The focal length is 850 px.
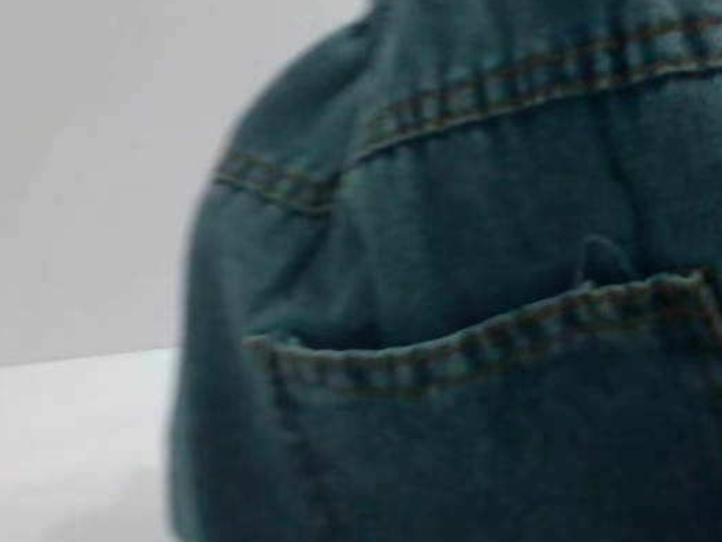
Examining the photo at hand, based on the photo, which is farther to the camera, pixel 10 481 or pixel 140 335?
pixel 140 335

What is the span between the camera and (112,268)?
0.46 metres

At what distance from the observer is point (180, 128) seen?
46.4 cm

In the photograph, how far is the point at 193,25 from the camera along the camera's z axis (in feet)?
1.47

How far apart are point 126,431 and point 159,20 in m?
0.21

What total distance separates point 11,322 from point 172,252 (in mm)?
96

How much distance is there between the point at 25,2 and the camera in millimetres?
385

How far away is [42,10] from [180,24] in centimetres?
7.4

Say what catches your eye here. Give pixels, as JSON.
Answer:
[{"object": "stitched pocket", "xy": [516, 471]}]

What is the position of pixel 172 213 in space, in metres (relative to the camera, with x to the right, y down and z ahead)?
(-0.106, -0.032, 0.478)

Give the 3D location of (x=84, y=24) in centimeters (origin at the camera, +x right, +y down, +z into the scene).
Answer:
(-13.1, -11.7, 40.7)

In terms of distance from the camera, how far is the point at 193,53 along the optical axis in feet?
1.49

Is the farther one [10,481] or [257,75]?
[257,75]

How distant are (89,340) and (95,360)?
11 mm

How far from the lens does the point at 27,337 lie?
43.5 cm

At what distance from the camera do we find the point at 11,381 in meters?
0.41

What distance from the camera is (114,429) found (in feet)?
1.25
